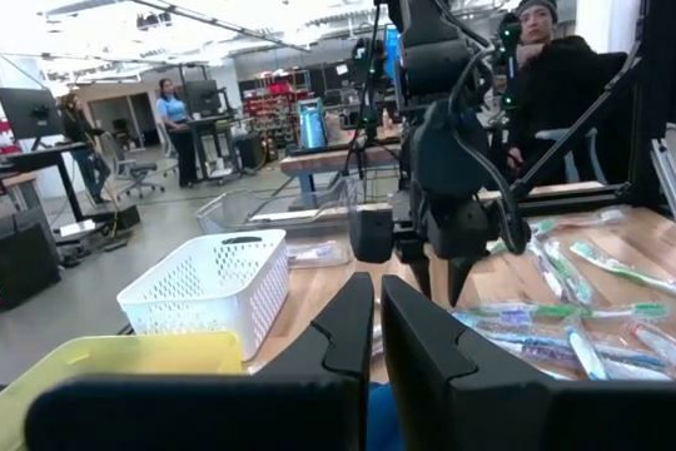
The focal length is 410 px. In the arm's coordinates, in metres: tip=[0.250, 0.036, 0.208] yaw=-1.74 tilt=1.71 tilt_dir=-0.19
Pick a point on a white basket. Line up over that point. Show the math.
White basket: at (215, 302)
Going straight down, the gripper lands: below the image
Gap right in the image ≈ -0.155 m
Gap up in the image ≈ 0.288 m
Image right, in the arm's axes = (cos(yaw), sin(yaw)) = (cos(-1.74), sin(-1.74)) = (-0.168, -0.986)
Image up, in the arm's axes = (-sin(yaw), cos(yaw)) = (0.986, -0.168)
Move = gap right · image right + gap up · image up = -0.155 · (-0.168, -0.986) + 0.288 · (0.986, -0.168) = (0.310, 0.104) m
Target = tip + move = (0.250, 0.036) + (0.310, 0.104) = (0.560, 0.140) m
Distance to move = √(0.310² + 0.104²) = 0.327 m
Lined up before moving (within 0.02 m)? 0.327 ≥ 0.02, so no
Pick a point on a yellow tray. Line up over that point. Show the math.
Yellow tray: at (202, 352)
Going straight down, the gripper lands: below the image
Gap right in the image ≈ -0.163 m
Gap up in the image ≈ 0.247 m
Image right, in the arm's axes = (cos(yaw), sin(yaw)) = (cos(-1.74), sin(-1.74)) = (-0.168, -0.986)
Image up, in the arm's axes = (-sin(yaw), cos(yaw)) = (0.986, -0.168)
Move = gap right · image right + gap up · image up = -0.163 · (-0.168, -0.986) + 0.247 · (0.986, -0.168) = (0.271, 0.119) m
Target = tip + move = (0.250, 0.036) + (0.271, 0.119) = (0.521, 0.155) m
Distance to move = √(0.271² + 0.119²) = 0.296 m
Lined up before moving (within 0.02 m)? 0.296 ≥ 0.02, so no
